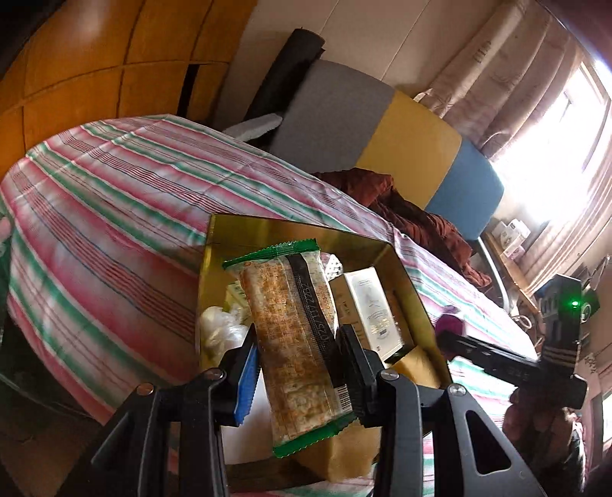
[request] At what distance from the camera does the surface at (502, 294) appear, in inches? Round it.
[reply] 28 in
[request] For this image, is the camera closer to the cracker packet at (294, 337) or not, when compared with the surface at (421, 348)?
[reply] yep
[request] In three-dimensional space, how far apart are the cracker packet at (294, 337) and the surface at (502, 294), in inches? Round it.
[reply] 41 in
[request] farther from camera: the surface at (483, 158) than the surface at (332, 388)?
[reply] yep
[request] Kindly provide the distance between the surface at (421, 348) and the surface at (483, 158). I need it in inches. Round it.
[reply] 44 in
[request] What's the distance from my viewpoint to the surface at (154, 313), in inches? Round it.
[reply] 8 in
